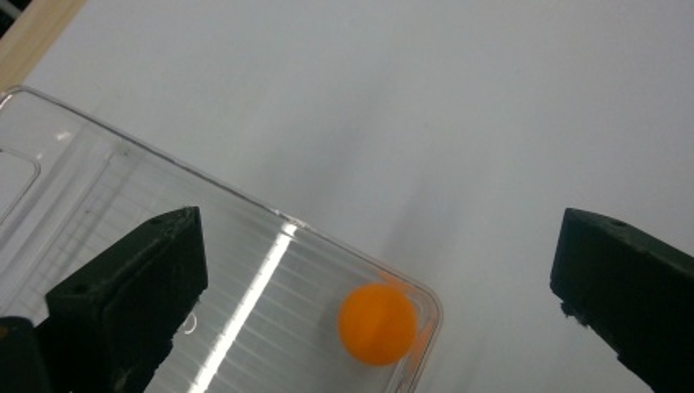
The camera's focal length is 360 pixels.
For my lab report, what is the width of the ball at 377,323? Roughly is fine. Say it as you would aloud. Four centimetres
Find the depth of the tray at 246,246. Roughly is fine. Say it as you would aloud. Twenty-four centimetres
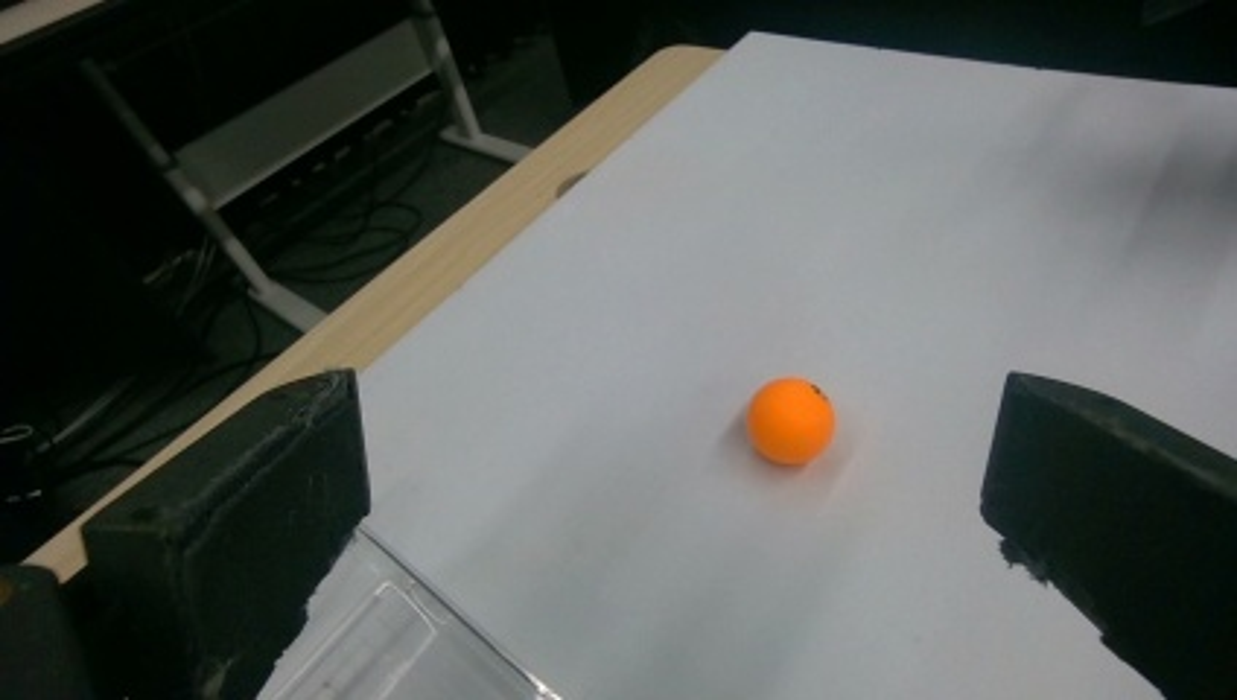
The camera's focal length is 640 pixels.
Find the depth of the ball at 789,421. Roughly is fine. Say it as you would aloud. Twenty-nine centimetres
